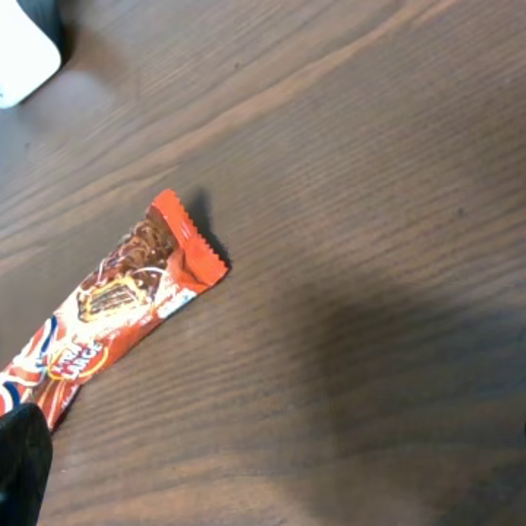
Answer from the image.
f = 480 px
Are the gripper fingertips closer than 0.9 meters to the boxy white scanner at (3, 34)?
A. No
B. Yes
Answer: B
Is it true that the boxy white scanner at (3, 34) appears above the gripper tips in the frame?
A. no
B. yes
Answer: B
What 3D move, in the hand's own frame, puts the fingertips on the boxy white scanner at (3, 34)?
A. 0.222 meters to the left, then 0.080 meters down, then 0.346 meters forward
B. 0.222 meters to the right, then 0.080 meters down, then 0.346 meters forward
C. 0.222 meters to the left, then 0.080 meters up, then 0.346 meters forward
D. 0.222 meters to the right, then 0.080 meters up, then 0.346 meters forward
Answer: C
